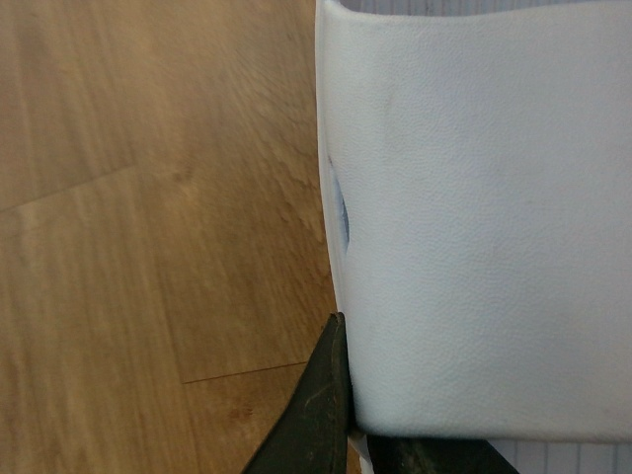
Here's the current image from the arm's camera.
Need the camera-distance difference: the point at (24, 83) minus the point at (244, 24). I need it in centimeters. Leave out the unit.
3.9
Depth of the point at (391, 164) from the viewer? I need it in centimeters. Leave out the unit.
6.6
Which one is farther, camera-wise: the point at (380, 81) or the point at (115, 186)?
point at (115, 186)
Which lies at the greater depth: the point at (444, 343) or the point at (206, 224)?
point at (206, 224)
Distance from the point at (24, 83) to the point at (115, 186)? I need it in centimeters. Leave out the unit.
9.3
